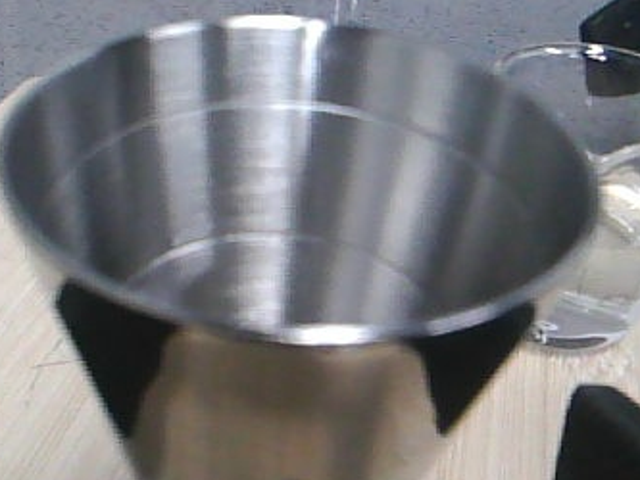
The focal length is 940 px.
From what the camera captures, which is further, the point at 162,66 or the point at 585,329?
the point at 585,329

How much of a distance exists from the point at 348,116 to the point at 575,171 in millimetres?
28

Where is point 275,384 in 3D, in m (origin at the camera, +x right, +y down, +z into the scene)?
(-0.003, 0.010, 0.066)

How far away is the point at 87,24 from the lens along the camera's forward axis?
403 mm

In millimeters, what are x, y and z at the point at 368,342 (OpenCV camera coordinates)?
(3, 7, 63)

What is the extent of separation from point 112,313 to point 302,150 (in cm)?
4.2

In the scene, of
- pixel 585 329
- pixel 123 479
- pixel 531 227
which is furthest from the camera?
pixel 585 329

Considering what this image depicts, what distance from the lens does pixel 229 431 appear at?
72 millimetres

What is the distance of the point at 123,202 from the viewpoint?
0.094 m

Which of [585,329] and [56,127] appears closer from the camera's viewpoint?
[56,127]

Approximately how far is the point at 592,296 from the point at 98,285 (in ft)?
0.603

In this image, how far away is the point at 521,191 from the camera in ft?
0.293

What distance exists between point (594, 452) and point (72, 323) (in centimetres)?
6.4

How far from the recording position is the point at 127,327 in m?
0.065

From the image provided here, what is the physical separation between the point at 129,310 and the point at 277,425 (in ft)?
0.049

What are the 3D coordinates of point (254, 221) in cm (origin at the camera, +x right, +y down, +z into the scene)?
(-0.7, -0.2, 10.4)

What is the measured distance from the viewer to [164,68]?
0.301 feet

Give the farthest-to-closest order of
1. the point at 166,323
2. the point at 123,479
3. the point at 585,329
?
the point at 585,329 → the point at 123,479 → the point at 166,323

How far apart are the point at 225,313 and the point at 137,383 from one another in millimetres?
34

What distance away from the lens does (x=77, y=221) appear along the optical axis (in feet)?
0.286

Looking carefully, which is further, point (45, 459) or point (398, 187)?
point (45, 459)

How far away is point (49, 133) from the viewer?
81 millimetres

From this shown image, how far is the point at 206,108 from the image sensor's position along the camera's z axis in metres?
0.097
